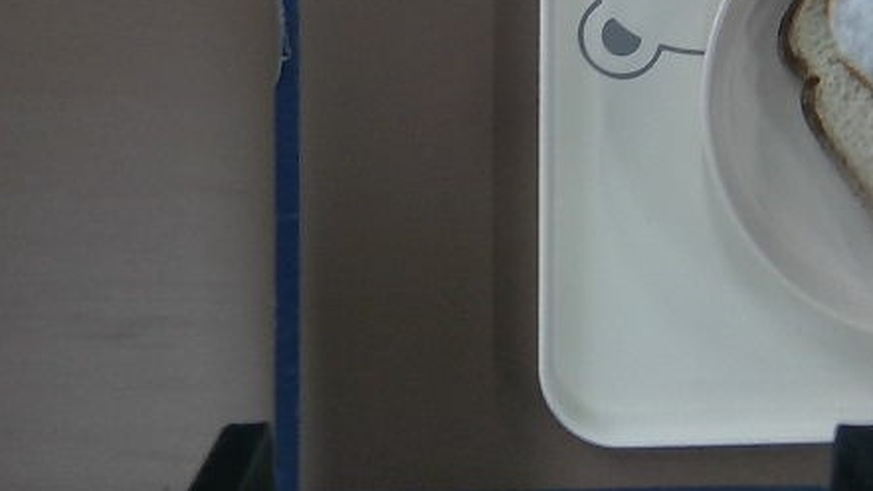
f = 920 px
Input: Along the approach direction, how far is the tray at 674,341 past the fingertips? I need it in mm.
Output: approx. 236 mm
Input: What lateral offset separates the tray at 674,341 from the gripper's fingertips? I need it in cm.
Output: right: 7.5 cm
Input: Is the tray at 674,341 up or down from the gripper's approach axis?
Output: down
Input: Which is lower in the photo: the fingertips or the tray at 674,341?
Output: the fingertips
